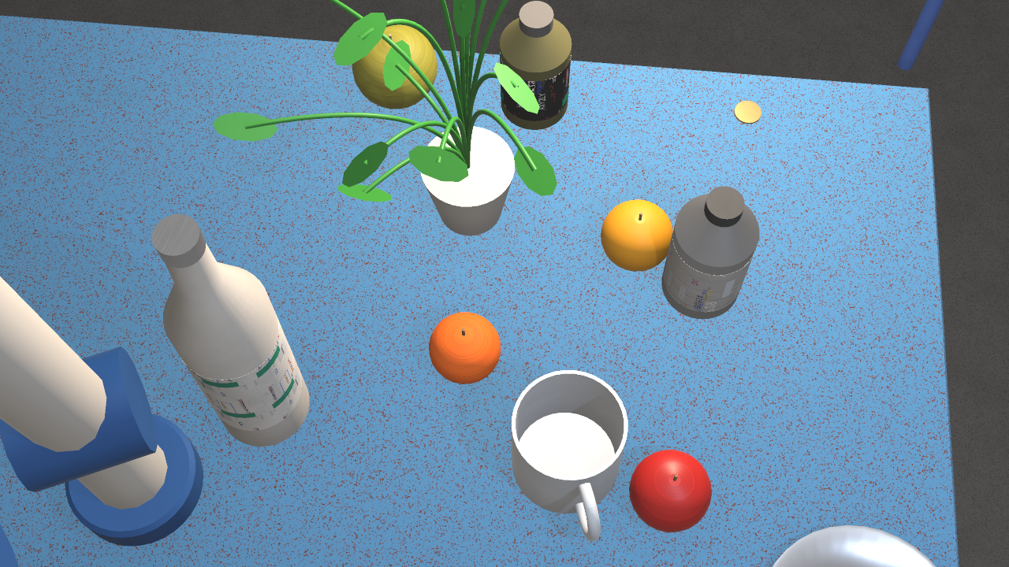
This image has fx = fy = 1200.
Depth-wise, of the coin seen at 747,112 and the bottle seen at 709,253, the nearer is the bottle.
The range from the camera to the point at 152,516 is 37.3 inches.
A string stretched from the bottle seen at 709,253 to the mug seen at 568,443 would measure 7.7 inches.
Between the point at 988,502 and the mug seen at 568,443, the more distant from the lens is the point at 988,502.
The scene depth at the point at 87,467 is 32.8 inches.
In this image, the depth of the point at 547,456 is roughly 39.4 inches.
The distance between the lens and the point at 562,349 is 41.2 inches.
